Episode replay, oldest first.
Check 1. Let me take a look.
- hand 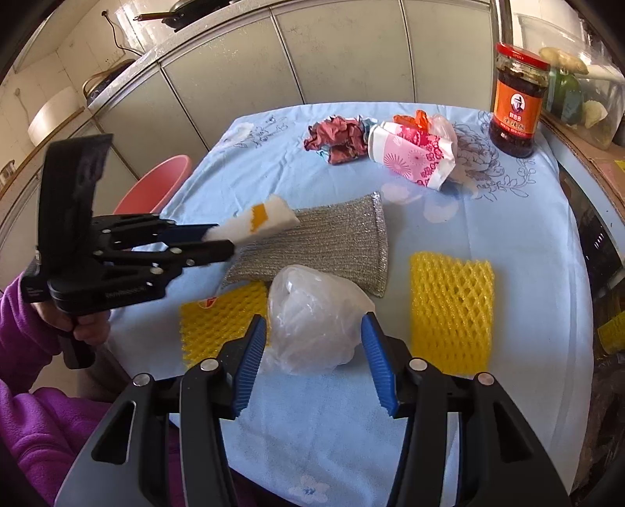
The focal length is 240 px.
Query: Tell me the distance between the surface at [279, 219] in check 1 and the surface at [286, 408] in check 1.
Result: 0.137 m
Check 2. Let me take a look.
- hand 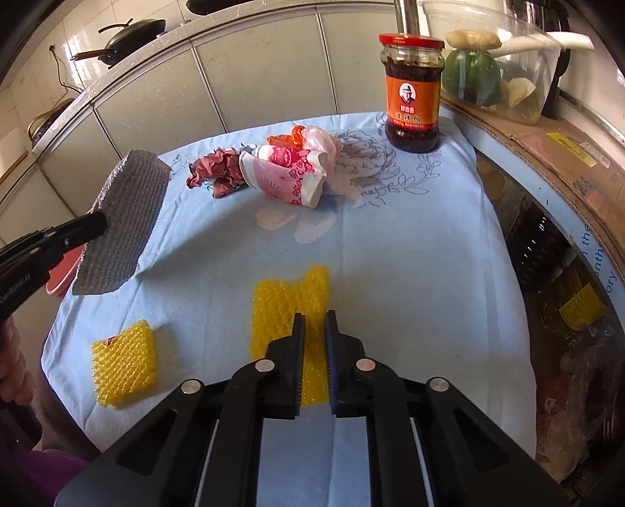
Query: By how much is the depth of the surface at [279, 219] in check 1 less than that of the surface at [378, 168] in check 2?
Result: 0.047 m
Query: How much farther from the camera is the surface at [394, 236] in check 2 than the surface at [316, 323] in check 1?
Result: 0.062 m
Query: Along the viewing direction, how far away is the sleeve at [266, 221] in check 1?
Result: 0.185 m
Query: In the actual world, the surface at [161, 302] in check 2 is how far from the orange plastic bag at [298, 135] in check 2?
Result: 0.203 m
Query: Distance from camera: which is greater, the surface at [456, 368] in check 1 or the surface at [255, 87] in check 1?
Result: The surface at [255, 87] in check 1
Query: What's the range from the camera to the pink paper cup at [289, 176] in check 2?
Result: 0.188 m
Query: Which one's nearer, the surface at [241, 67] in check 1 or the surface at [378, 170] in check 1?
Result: The surface at [378, 170] in check 1
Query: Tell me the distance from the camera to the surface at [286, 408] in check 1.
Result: 0.131 m
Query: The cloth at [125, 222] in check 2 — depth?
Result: 0.145 m
